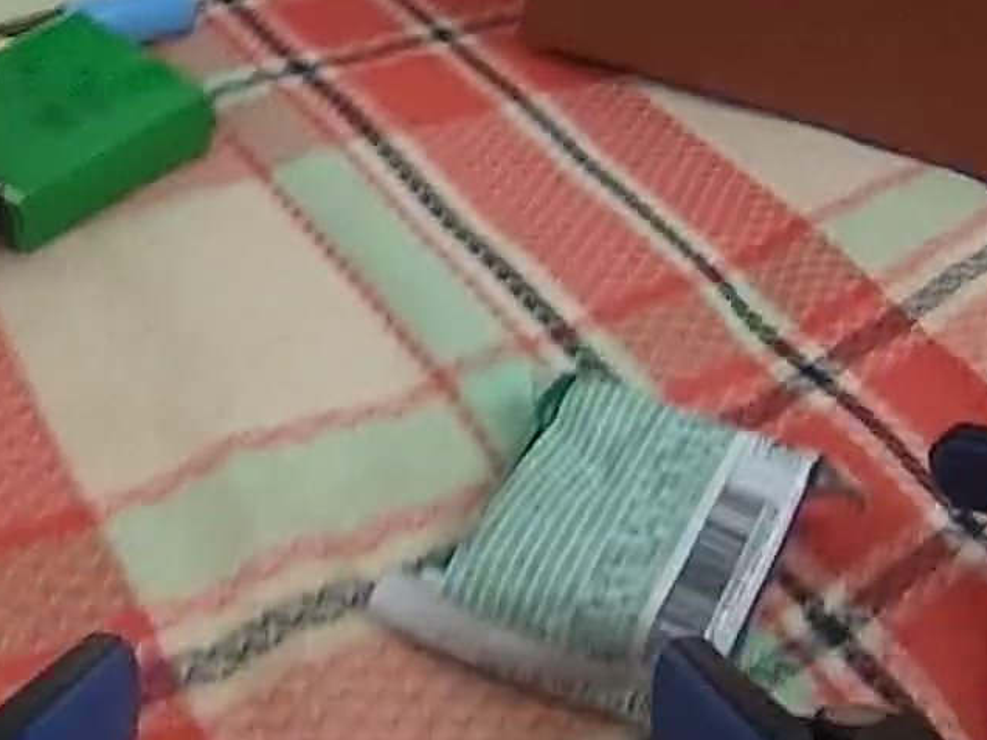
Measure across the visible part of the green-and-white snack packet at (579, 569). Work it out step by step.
Real size ≈ 5.6 cm
Opposite edges: (528, 686), (654, 399)
Apparent size = √((654 - 528)² + (686 - 399)²) = 313 px
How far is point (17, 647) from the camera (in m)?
0.188
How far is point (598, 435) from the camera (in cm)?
20.3
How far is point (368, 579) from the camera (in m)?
0.207
